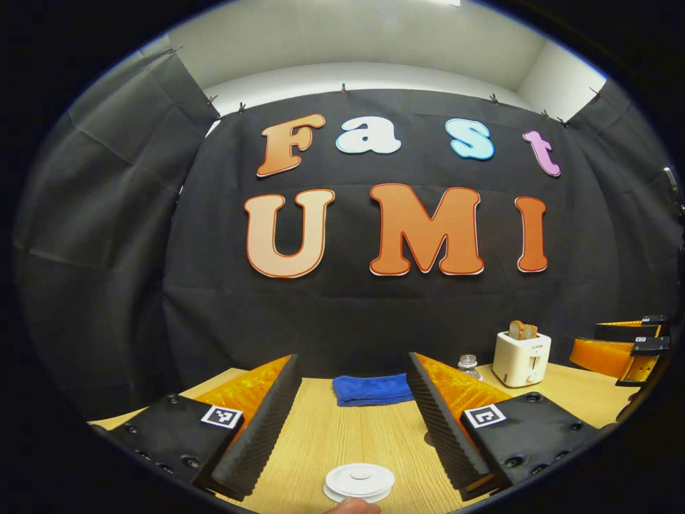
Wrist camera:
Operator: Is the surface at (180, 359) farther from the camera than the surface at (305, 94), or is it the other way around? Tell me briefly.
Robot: The surface at (305, 94) is more distant.
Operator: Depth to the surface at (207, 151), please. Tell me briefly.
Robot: It's roughly 71.7cm from the lens.
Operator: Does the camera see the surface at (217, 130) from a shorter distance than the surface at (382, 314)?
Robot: no
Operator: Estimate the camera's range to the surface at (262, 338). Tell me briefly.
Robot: It's roughly 65.3cm from the lens.
